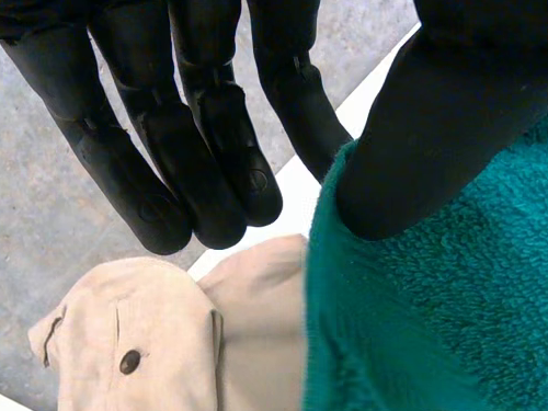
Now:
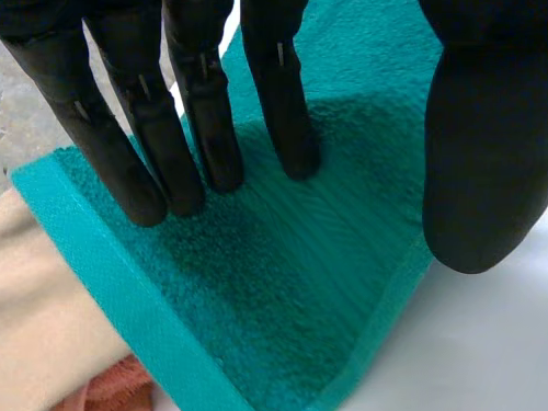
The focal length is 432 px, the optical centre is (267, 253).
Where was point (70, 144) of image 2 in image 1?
hidden
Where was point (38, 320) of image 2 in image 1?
[289, 353]
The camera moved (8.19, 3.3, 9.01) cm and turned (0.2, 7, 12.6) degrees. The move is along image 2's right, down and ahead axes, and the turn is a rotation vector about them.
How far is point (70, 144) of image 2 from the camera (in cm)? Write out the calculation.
Same point in image 1: hidden, so can't triangulate
Depth ~ 51.1 cm
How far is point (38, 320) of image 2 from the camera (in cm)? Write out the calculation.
Same point in image 1: (289, 353)
Lens distortion: small
With the camera's turn undone = (289, 353) rotated by (-0.2, -7, -12.6) degrees = (258, 353)
Disparity in x = 258 - 38 = 220 px
Pixels from centre = 258 - 267 = -9 px
Depth = (focal length * move right - pixels from centre * move ahead) / disparity = (432 * 8.19 - (-9) * 9.01) / 220 = (3538.08 - (-81.09)) / 220 = 3619.17 / 220 = 16.5 cm
